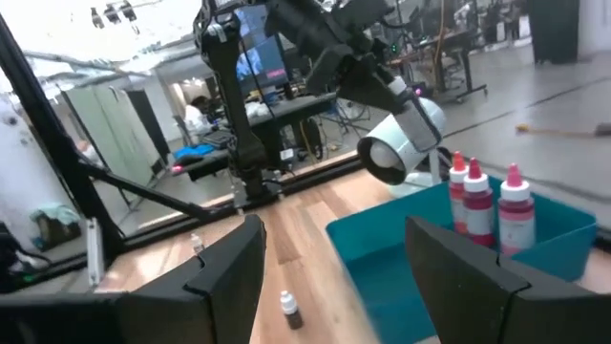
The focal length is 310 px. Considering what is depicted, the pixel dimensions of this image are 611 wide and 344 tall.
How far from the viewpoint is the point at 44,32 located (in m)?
3.501

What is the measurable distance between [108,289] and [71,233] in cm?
397.4

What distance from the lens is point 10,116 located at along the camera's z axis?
3.511 m

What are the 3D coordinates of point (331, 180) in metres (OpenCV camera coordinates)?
(0.066, 0.017, 0.804)

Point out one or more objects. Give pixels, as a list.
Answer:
- white cylinder [401,143]

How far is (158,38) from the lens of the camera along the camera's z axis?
12.820 ft

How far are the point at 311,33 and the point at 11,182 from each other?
4481mm

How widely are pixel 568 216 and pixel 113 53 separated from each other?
4.613m

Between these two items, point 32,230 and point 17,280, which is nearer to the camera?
point 17,280

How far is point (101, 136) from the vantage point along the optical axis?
3.788m

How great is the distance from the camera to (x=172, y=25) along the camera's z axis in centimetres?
391.4

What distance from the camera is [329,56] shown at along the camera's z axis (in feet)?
0.996

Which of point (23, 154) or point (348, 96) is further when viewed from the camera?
point (23, 154)

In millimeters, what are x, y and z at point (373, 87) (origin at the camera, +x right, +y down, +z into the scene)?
(77, -98, 350)

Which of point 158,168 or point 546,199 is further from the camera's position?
point 158,168

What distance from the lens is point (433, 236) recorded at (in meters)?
0.086

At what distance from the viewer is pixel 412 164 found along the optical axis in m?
0.542

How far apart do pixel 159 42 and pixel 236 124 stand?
398.4 cm
